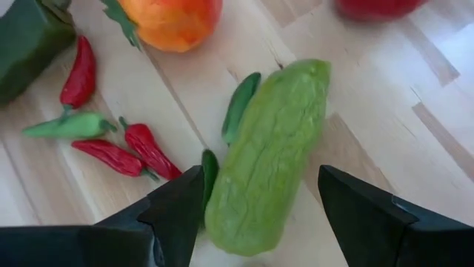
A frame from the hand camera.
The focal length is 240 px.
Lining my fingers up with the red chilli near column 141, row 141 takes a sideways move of 7.5 cm left.
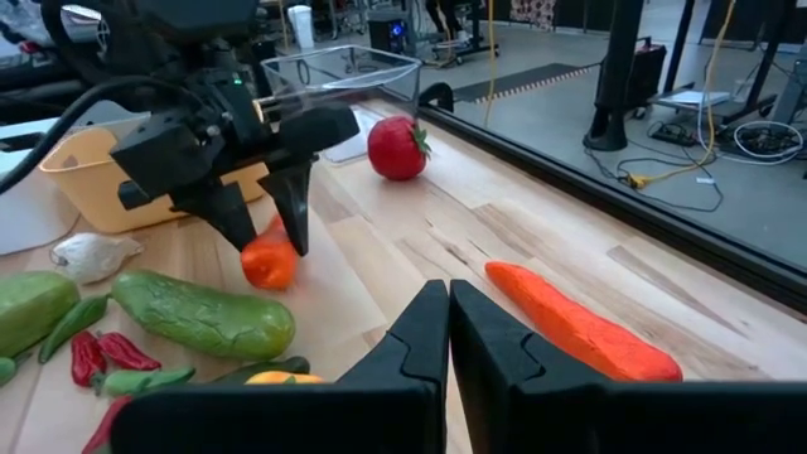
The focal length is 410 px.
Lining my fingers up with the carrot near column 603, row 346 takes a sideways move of 9.0 cm right.
